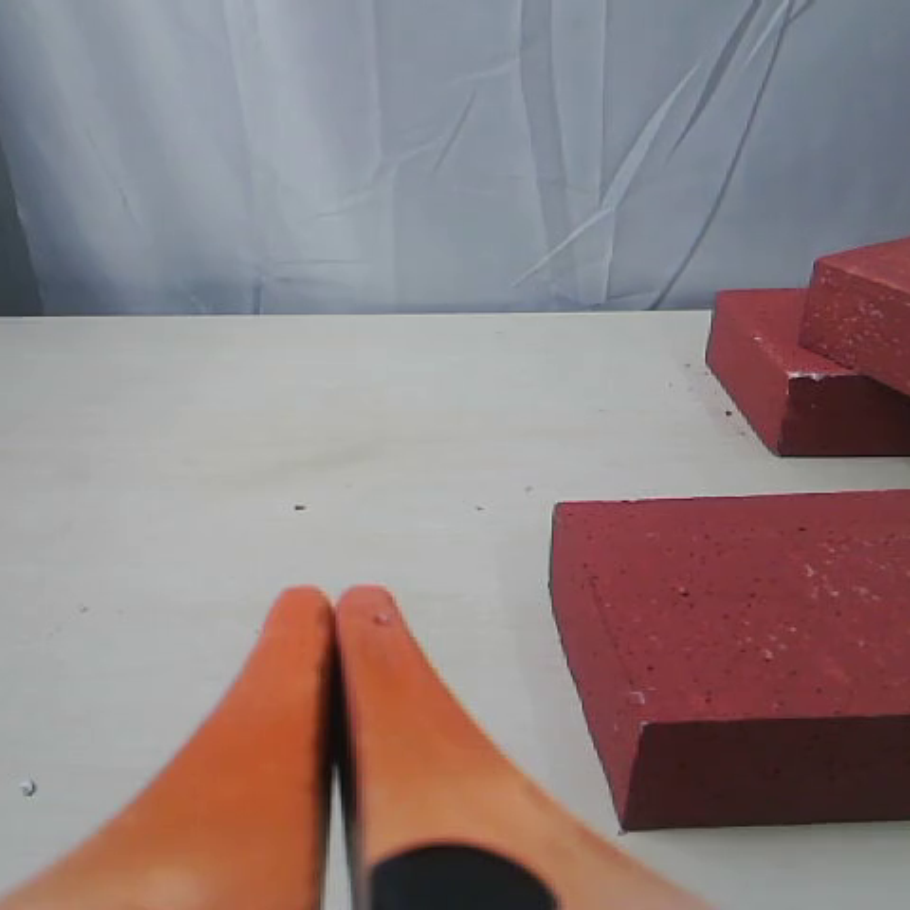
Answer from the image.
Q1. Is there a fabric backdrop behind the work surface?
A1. Yes, there is.

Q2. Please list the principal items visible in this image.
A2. Red bricks, orange gripper fingers, a pale tabletop and a grey curtain.

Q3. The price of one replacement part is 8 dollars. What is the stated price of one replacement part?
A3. The stated price of one replacement part is 8 dollars.

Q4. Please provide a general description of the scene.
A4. A pair of orange gripper fingers extends over a pale, flat surface. Red blocks resemble bricks and lie on the right side, with one resting on another towards the back. A wrinkled, light grey fabric hangs behind the surface.

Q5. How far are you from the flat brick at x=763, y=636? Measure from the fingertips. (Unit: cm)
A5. 24.6 cm

